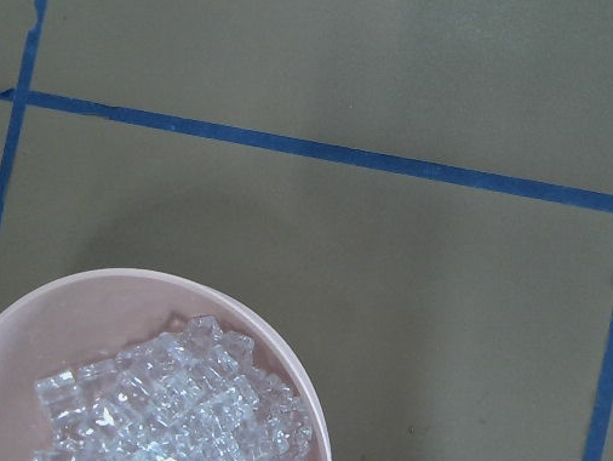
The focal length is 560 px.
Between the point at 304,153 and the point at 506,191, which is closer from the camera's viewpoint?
the point at 506,191

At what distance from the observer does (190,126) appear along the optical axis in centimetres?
36.7

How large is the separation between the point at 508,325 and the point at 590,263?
0.06 meters

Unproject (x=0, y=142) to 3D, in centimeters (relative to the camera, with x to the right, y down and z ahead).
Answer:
(-20.9, -6.0, 39.6)

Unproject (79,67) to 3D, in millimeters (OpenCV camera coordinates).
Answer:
(-152, -110, 384)

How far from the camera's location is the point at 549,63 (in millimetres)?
321

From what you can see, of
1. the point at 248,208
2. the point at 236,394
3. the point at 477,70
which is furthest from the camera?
the point at 248,208

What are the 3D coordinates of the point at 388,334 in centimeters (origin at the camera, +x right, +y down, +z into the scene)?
(5.0, 6.3, 33.8)

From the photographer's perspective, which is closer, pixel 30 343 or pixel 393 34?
pixel 30 343

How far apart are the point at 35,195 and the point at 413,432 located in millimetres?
291

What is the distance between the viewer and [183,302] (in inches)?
12.86

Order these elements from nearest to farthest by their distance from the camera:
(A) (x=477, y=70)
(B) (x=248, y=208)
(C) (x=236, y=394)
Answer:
(C) (x=236, y=394) < (A) (x=477, y=70) < (B) (x=248, y=208)

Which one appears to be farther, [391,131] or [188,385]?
[391,131]

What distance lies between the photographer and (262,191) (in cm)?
35.6

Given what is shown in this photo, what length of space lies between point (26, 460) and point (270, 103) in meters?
0.26

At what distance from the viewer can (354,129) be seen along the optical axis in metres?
0.34

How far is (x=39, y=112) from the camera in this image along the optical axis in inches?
15.35

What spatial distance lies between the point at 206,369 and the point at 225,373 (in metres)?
0.01

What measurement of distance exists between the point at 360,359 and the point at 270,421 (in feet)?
0.22

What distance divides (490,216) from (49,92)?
0.30 metres

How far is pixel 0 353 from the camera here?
0.30 meters

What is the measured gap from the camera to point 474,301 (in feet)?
1.07

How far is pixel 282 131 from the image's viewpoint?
1.161ft
